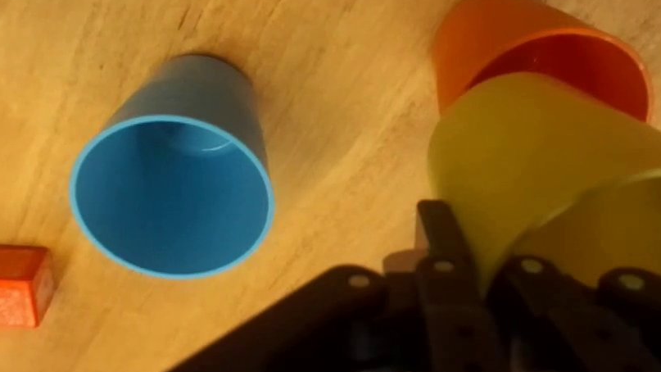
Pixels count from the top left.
How far from the camera would you say point (414, 133) is?
Answer:
0.316 m.
Give me the range from the camera to the orange-red cup seen at (494, 34).
Answer:
0.227 m.
Now determine: point (391, 201) or the yellow cup seen at (533, 144), which is farther from the camera?
Answer:
Point (391, 201).
Can you estimate how far the yellow cup seen at (533, 144) is from the orange-red cup seen at (494, 34)?
Answer:
0.090 m.
how far away is point (435, 97) from the camera in this shot
Answer:
0.305 m.
Is point (448, 42) located more distant from the camera compared to point (501, 210)? True or false?
Answer:
True.
Check: point (640, 6) nearer than 0.6 m to camera? True or false?
Answer:
True.
Can you measure point (448, 42) to point (190, 234)?
Answer:
0.142 m.
